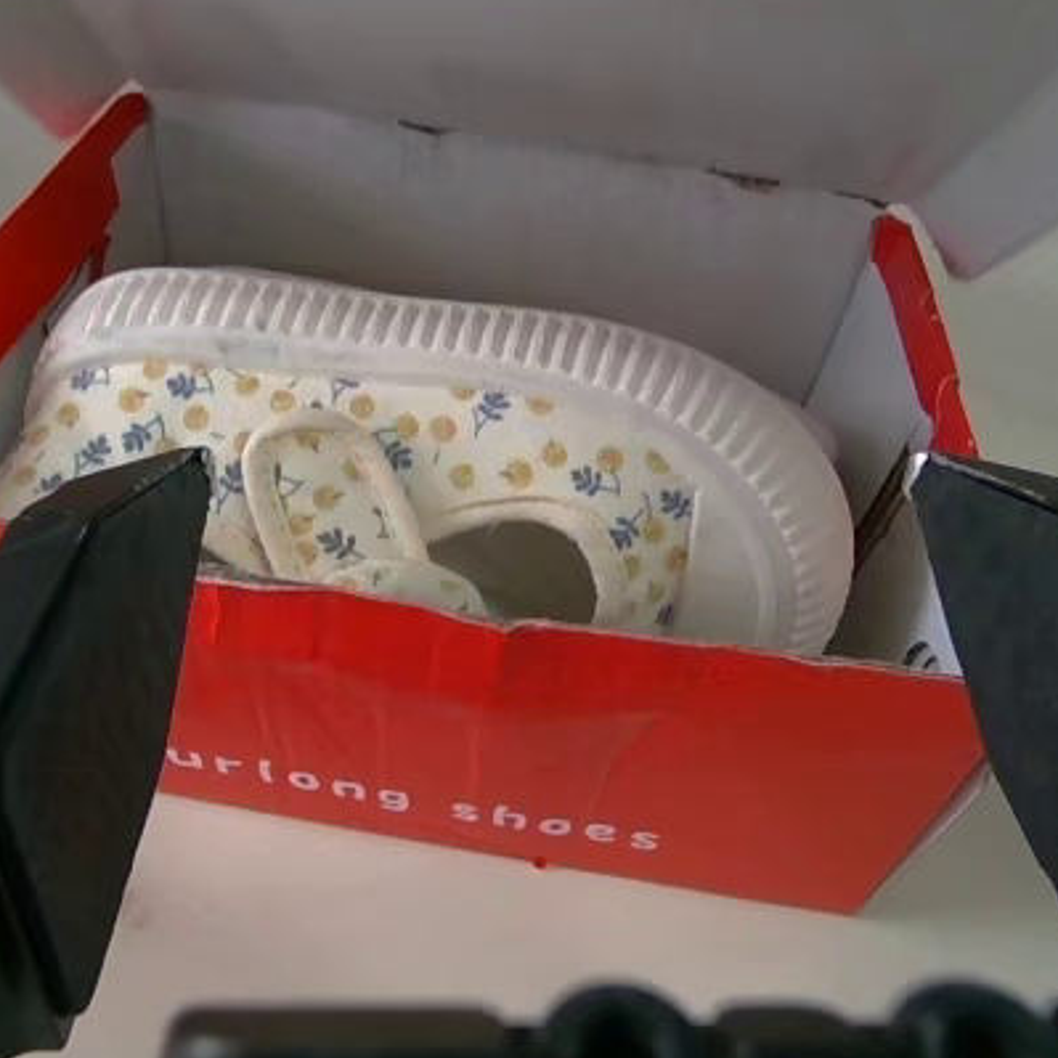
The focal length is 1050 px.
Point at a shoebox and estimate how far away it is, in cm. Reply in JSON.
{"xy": [627, 62], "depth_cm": 20.5}
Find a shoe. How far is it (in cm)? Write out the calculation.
Position in the image: (425, 452)
Edge pixels: (29, 397), (843, 508)
Apparent size = √((843 - 29)² + (508 - 397)²) = 822 px
Physical size ≈ 16.1 cm
Depth = focal length · physical size / apparent size = 1050 · 16.1 / 822 = 20.6 cm
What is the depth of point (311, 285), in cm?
20.6
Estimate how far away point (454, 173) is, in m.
0.248
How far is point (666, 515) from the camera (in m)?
0.188
